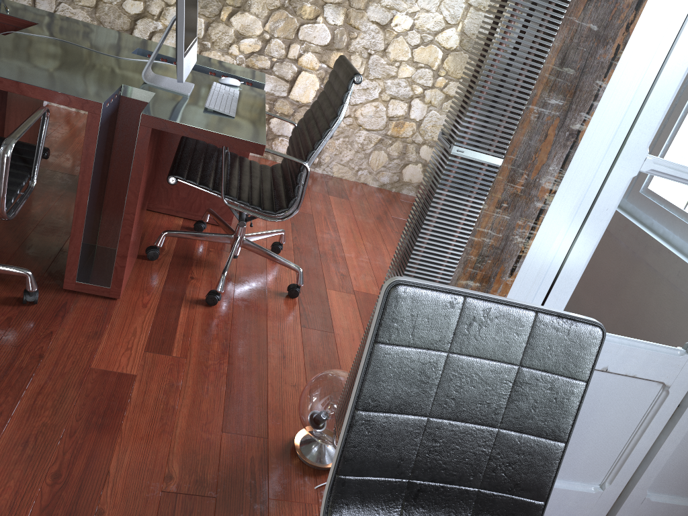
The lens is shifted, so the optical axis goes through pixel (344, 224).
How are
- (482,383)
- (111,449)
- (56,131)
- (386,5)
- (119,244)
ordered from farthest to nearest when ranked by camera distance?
(386,5)
(56,131)
(119,244)
(111,449)
(482,383)

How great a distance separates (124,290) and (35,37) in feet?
3.61

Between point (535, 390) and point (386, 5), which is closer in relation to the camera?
point (535, 390)

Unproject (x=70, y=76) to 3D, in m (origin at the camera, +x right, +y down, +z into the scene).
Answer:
(-0.96, -0.52, 2.08)

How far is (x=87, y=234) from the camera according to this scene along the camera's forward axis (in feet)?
7.22

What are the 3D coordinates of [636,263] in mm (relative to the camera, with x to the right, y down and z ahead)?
(698, 93, 1420)

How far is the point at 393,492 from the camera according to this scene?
41.8 inches

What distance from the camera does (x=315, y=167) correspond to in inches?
170

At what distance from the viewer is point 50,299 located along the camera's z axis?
213cm

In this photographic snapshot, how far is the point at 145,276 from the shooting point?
2.44 meters

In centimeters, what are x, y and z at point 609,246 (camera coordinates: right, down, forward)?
(62, 5, 139)

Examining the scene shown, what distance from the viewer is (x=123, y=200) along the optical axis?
7.84 ft

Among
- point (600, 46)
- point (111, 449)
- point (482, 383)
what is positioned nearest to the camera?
point (482, 383)

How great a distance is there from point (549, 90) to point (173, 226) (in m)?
2.14

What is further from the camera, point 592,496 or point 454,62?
point 454,62

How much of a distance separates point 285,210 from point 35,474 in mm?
1219

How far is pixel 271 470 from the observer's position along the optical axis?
1.73 meters

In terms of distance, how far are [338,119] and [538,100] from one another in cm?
116

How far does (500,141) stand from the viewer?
4.07 ft

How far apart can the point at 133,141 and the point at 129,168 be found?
11cm

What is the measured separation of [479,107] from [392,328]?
1.60ft

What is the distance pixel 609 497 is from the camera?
68.7 inches

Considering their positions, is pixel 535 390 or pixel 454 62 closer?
pixel 535 390
